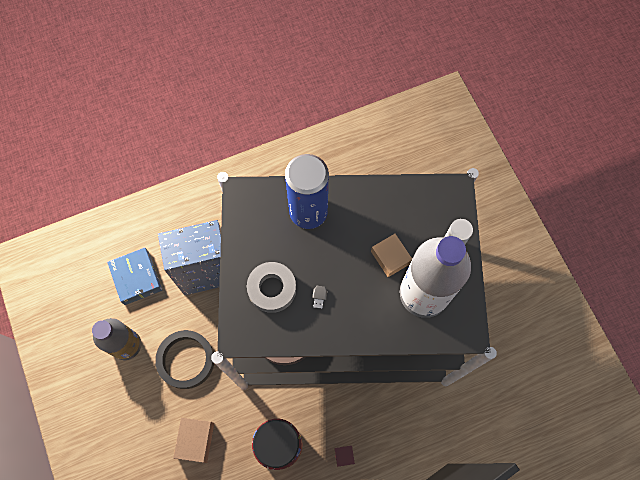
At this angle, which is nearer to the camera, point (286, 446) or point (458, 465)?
point (458, 465)

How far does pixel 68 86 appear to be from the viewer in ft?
6.809

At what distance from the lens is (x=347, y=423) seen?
1.165 meters

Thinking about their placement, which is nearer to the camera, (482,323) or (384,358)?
(482,323)

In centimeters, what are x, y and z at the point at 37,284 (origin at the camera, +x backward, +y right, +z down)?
(-124.2, -52.1, 8.2)

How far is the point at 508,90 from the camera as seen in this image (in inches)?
81.65

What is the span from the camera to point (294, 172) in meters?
0.810

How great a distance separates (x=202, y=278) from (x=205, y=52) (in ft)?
3.823

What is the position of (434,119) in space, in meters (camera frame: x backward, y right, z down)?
(-1.351, 0.230, -0.242)

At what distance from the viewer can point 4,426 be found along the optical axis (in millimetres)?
1530

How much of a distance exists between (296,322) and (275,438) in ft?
0.884

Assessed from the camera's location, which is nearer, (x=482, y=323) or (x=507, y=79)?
(x=482, y=323)

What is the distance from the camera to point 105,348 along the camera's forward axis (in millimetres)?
1098

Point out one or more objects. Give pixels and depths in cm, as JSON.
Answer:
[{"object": "block", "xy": [391, 255], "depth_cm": 89.6}, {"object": "bottle", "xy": [116, 339], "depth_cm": 109.4}]

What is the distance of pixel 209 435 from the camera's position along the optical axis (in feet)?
3.707

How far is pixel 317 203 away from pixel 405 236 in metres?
0.152

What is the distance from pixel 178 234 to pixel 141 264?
0.170 metres

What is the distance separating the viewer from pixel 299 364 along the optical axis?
1029mm
